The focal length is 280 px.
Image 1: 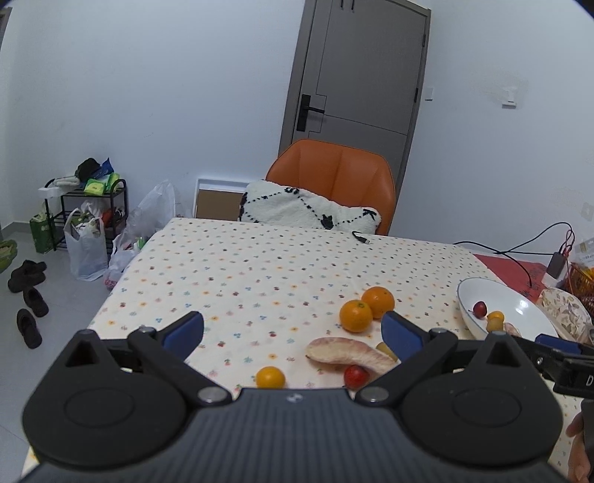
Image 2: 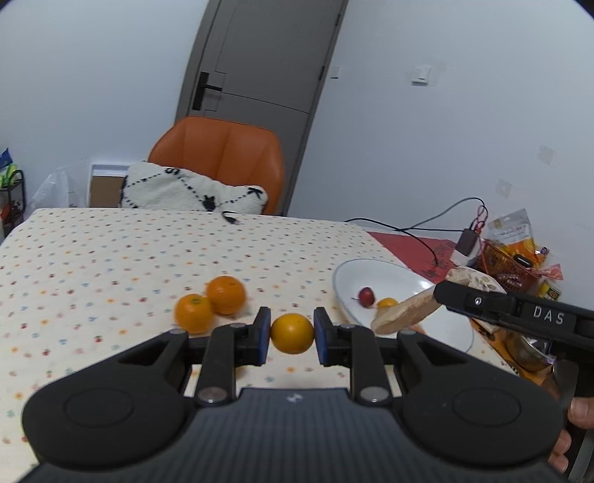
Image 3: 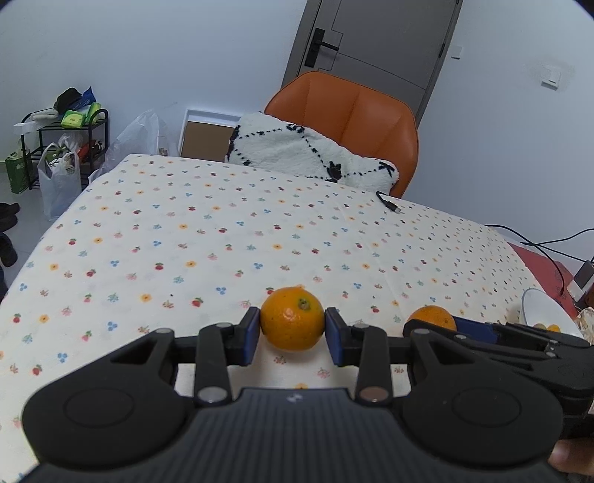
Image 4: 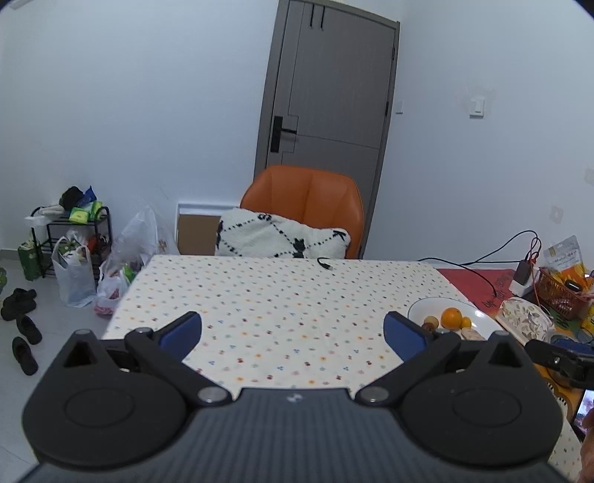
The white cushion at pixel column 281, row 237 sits 39 in from the camera.
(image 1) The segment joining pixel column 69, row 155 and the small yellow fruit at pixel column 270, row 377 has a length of 85 in.
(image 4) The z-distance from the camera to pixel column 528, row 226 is 30 in.
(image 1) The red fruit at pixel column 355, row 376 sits 9 in from the camera.
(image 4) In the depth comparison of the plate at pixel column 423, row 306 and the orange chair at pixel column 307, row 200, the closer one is the plate.
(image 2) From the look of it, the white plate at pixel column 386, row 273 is 16 in from the camera.
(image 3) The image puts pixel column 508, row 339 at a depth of 6 in.
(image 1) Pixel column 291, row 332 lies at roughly 12 in from the camera.
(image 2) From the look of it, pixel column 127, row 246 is 13 in from the camera.
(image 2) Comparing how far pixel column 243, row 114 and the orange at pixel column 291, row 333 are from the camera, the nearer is the orange at pixel column 291, row 333.
